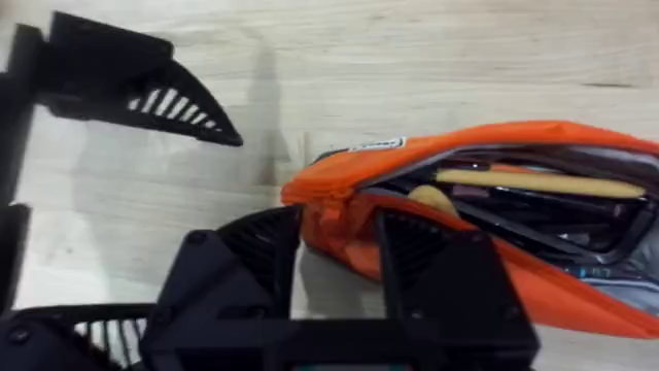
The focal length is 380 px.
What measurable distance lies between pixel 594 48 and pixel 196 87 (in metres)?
0.275

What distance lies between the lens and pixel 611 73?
0.265 metres

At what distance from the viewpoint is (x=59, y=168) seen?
0.359 meters

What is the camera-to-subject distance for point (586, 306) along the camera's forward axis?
18.5 cm

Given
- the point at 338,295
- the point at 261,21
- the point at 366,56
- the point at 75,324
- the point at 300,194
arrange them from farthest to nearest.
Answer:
the point at 261,21 > the point at 366,56 > the point at 338,295 > the point at 300,194 > the point at 75,324

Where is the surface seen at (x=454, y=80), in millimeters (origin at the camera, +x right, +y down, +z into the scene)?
(93, -77, 290)

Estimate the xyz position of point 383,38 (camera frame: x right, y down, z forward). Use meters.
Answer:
(0.041, -0.116, 0.309)

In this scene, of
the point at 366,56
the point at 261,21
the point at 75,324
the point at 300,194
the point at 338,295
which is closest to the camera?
the point at 75,324

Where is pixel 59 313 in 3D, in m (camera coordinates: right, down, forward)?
(-0.119, 0.058, 0.163)

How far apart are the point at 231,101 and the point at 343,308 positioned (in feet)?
0.650

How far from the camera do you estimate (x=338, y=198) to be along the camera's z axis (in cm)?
19.3

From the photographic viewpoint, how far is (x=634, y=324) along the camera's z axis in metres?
0.187

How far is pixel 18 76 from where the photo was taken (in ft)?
0.499

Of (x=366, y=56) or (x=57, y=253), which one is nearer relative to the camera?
(x=366, y=56)

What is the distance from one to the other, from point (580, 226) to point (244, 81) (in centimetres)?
27.7

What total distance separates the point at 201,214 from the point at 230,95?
107mm

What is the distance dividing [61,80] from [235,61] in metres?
0.181

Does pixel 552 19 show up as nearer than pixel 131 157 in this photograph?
Yes

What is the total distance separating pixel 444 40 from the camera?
0.975ft

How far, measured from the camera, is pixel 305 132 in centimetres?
31.0

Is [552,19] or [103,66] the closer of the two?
[103,66]

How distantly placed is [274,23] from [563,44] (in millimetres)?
233

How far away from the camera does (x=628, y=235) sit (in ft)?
0.728
